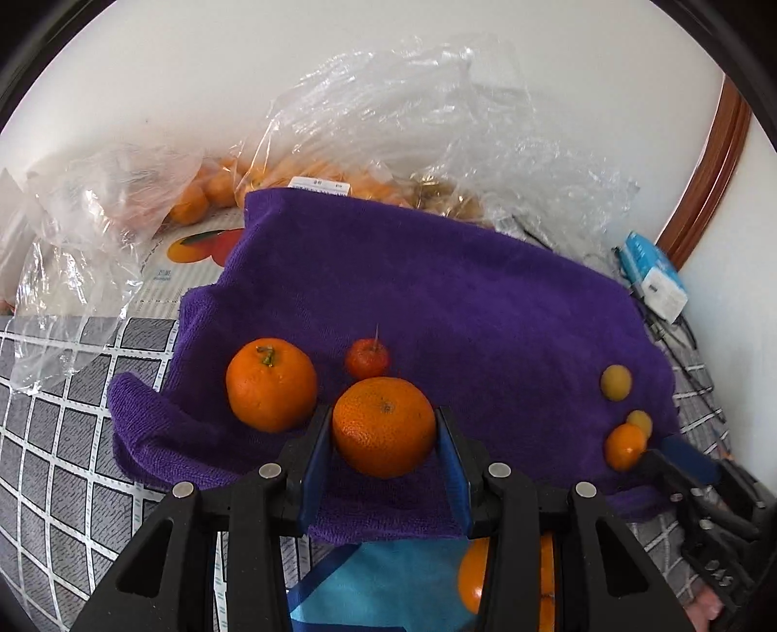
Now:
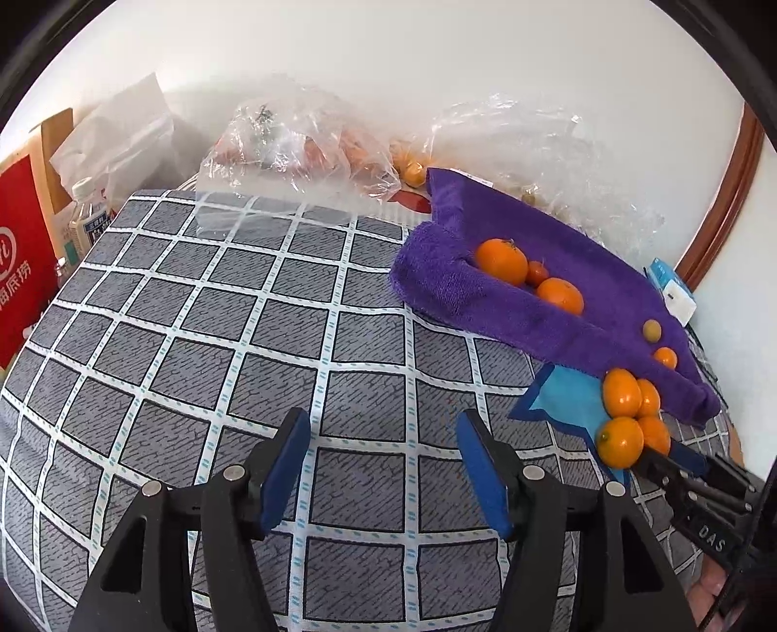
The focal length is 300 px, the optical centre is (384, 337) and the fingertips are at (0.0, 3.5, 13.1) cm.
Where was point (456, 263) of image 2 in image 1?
[138, 448]
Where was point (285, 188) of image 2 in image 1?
[74, 301]
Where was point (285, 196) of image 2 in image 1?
[72, 311]
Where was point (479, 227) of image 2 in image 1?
[297, 279]
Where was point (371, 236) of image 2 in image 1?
[133, 355]
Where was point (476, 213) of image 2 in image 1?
[296, 255]
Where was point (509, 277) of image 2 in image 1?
[262, 418]
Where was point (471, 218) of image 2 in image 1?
[283, 267]
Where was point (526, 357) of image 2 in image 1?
[298, 543]
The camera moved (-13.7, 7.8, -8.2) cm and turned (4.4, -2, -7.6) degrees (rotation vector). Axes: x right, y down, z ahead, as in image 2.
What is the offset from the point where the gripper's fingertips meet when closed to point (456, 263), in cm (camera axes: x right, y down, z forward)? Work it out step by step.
Same point in image 1: (138, 448)
Lens distortion: too large to triangulate
Estimated depth ≈ 16.0 cm
Right of the camera ≈ 4.0 cm
Down from the camera ≈ -4.1 cm
Offset = (right, down, depth) - fingertips = (4.0, -4.1, 16.0) - (0.0, 3.5, 13.1) = (4.0, -7.6, 2.9) cm
Would closing now pinch that exact spot? no
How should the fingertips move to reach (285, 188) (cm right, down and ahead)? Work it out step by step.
Same point in image 1: (74, 301)
Lens distortion: too large to triangulate
Estimated depth ≈ 21.9 cm
Right of the camera ≈ -8.3 cm
Down from the camera ≈ -12.5 cm
Offset = (right, down, depth) - fingertips = (-8.3, -12.5, 21.9) - (0.0, 3.5, 13.1) = (-8.3, -16.0, 8.8) cm
Would closing now pinch that exact spot? no
